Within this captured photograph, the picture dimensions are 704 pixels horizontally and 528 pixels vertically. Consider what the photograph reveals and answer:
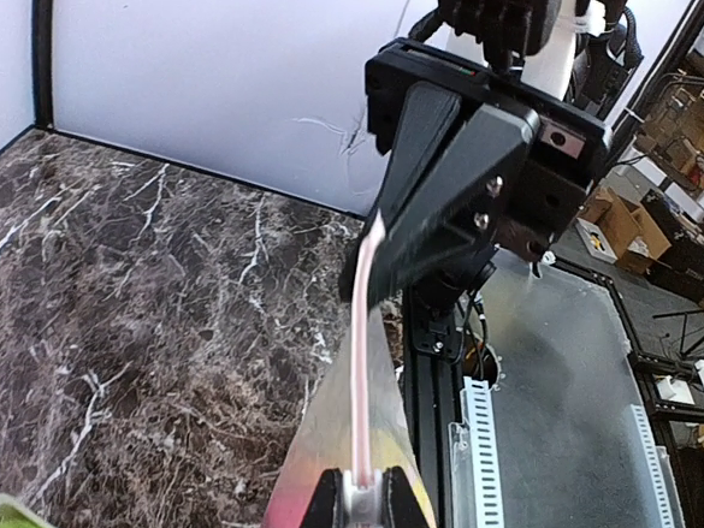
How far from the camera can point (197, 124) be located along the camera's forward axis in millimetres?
646

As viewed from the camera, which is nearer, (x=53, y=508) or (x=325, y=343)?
(x=53, y=508)

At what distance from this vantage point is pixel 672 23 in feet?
1.446

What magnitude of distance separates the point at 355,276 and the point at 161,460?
326 mm

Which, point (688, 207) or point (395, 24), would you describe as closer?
point (395, 24)

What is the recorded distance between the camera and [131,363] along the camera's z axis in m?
0.384

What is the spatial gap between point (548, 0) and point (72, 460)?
450 mm

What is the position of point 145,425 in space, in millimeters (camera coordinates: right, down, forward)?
(-201, 156, 346)

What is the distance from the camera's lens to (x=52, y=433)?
299mm

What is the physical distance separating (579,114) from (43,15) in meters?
0.794

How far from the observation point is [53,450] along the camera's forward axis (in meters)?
0.289

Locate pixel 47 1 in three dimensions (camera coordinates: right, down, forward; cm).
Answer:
(-51.7, -44.5, 46.6)

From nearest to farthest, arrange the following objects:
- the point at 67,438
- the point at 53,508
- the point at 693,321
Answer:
the point at 53,508 → the point at 67,438 → the point at 693,321

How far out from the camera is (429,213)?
125 mm

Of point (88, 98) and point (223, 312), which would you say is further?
point (88, 98)

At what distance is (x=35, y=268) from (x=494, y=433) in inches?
24.03

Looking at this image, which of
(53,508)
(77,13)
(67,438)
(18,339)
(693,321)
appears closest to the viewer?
(53,508)

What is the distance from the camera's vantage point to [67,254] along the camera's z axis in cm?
43.8

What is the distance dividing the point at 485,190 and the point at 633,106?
627 millimetres

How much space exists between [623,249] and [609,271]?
0.285 meters

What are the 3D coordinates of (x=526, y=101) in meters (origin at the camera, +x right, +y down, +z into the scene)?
(0.066, -0.062, 0.139)

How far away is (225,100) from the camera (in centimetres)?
61.7

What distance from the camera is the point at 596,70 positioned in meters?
0.206
